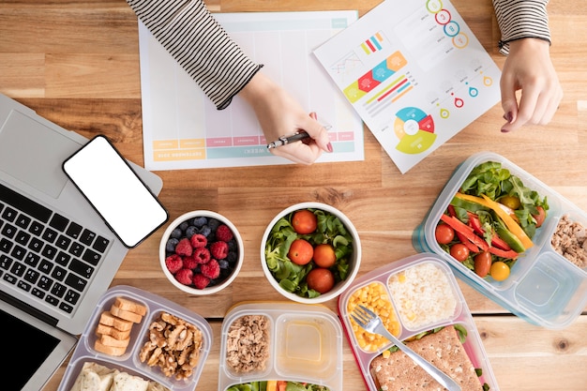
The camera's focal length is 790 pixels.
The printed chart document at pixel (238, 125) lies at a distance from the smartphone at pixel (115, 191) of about 185 millimetres.
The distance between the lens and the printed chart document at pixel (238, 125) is 1067 millimetres.
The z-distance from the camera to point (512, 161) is 1096 millimetres.
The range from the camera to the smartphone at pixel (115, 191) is 1033 millimetres.
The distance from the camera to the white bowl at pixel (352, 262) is 1052 millimetres.
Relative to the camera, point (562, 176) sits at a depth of 1099 millimetres.
